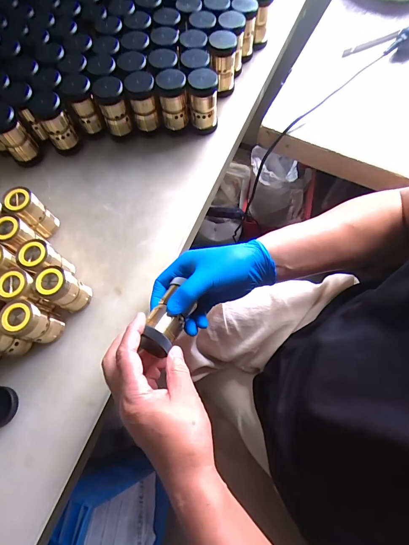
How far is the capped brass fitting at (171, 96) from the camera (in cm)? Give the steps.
Edges: (168, 68), (180, 130)
True size ≈ 9.6 cm
Size in the image = √((180 - 168)² + (130 - 68)²) = 63 px
Focal length ≈ 300 px
Depth = focal length × true size / size in the image = 300 × 9.6 / 63 = 45.7 cm
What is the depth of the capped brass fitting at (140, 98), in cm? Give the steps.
Edges: (137, 71), (146, 132)
True size ≈ 9.5 cm
Size in the image = √((146 - 137)² + (132 - 71)²) = 62 px
Depth = focal length × true size / size in the image = 300 × 9.5 / 62 = 46.0 cm
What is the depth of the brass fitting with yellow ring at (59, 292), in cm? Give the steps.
Edges: (36, 275), (89, 302)
True size ≈ 7.4 cm
Size in the image = √((89 - 36)² + (302 - 275)²) = 59 px
Depth = focal length × true size / size in the image = 300 × 7.4 / 59 = 37.6 cm
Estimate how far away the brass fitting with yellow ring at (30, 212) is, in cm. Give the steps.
Edges: (6, 192), (58, 228)
True size ≈ 8.8 cm
Size in the image = √((58 - 6)² + (228 - 192)²) = 63 px
Depth = focal length × true size / size in the image = 300 × 8.8 / 63 = 41.9 cm
